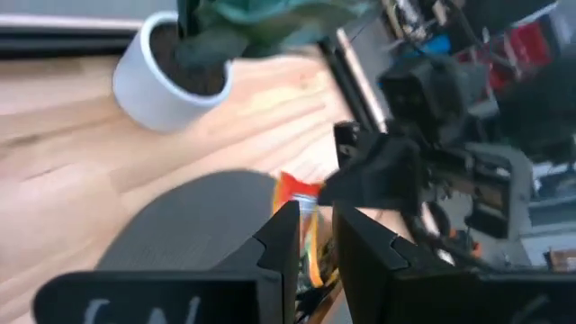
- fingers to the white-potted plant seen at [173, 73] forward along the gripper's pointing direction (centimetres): 17.2
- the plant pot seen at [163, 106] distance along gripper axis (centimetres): 17.0
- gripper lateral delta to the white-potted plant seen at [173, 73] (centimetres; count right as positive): -11.5
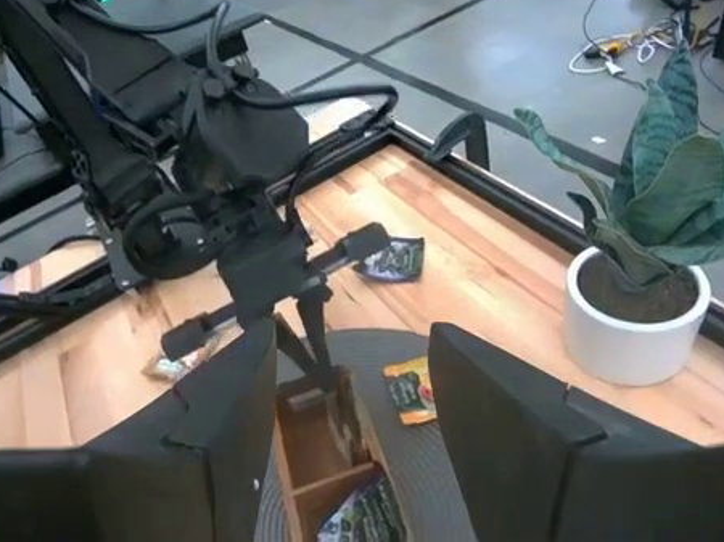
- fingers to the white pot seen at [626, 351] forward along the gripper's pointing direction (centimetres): 24.3
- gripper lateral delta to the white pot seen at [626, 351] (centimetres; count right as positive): 22.7
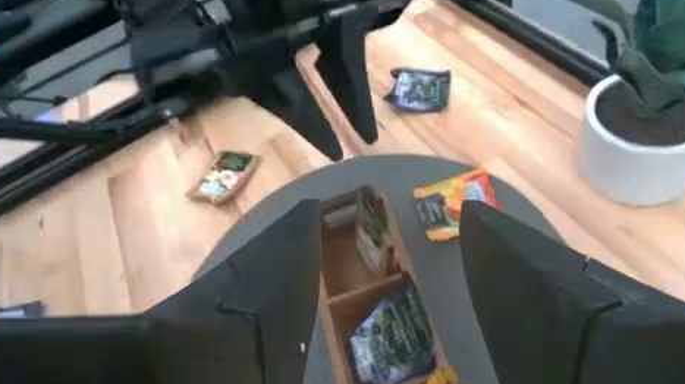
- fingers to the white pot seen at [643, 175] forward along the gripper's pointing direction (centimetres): 25.2
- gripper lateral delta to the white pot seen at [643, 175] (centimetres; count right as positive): 22.6
